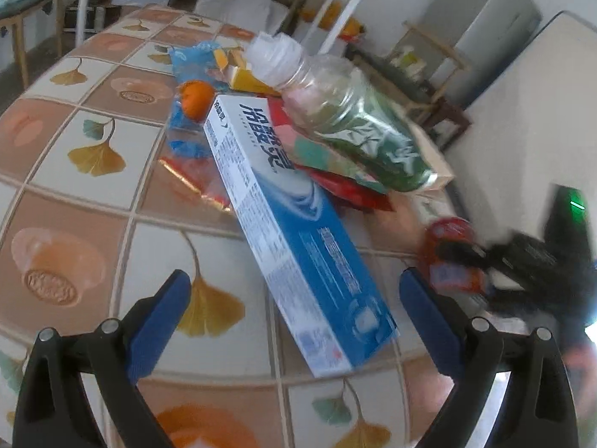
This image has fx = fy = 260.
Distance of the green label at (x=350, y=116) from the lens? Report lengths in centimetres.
19 centimetres
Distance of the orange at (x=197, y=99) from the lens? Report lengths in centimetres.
22 centimetres
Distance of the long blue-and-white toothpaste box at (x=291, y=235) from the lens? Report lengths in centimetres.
14 centimetres
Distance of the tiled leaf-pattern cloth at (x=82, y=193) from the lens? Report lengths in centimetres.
14 centimetres
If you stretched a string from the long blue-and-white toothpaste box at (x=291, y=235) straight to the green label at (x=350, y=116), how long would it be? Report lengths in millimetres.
107 millimetres
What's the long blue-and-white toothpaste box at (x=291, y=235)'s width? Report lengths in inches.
2 inches
